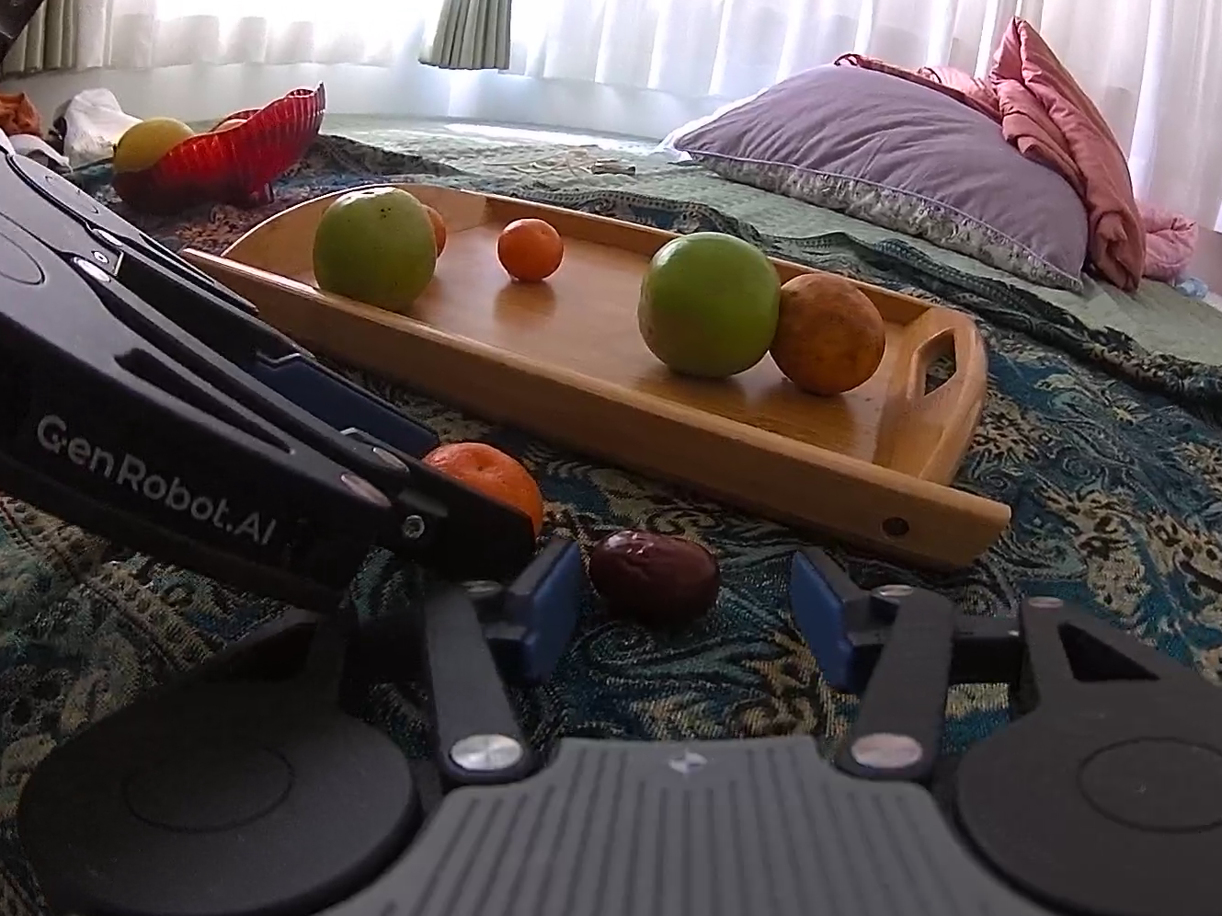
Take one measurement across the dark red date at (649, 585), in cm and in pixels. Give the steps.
Physical span ≈ 2.2 cm
Endpoints: (642, 624), (661, 533)
Span in pixels = √((661 - 642)² + (624 - 533)²) = 93 px
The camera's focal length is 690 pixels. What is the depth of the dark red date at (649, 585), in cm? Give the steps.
Depth = focal length · physical span / span in pixels = 690 · 2.2 / 93 = 16.3 cm
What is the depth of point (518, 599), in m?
0.092
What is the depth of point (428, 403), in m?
0.238
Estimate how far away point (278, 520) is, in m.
0.080
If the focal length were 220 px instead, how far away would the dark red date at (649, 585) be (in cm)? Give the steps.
Depth = focal length · physical span / span in pixels = 220 · 2.2 / 93 = 5.2 cm
